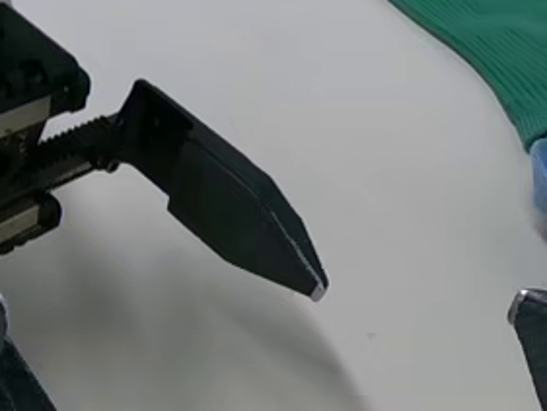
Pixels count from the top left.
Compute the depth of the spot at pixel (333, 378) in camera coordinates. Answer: The distance from the camera to the spot at pixel (333, 378) is 21.6cm.
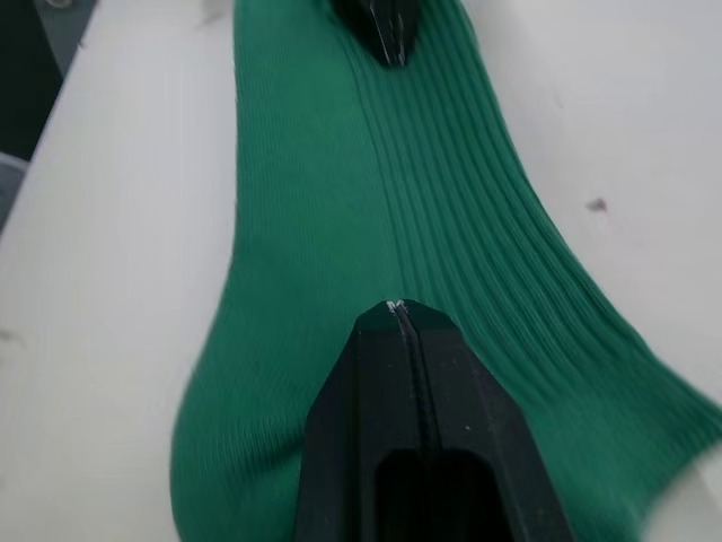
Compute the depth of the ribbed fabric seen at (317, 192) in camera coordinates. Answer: The distance from the camera to the ribbed fabric seen at (317, 192) is 11.6cm.
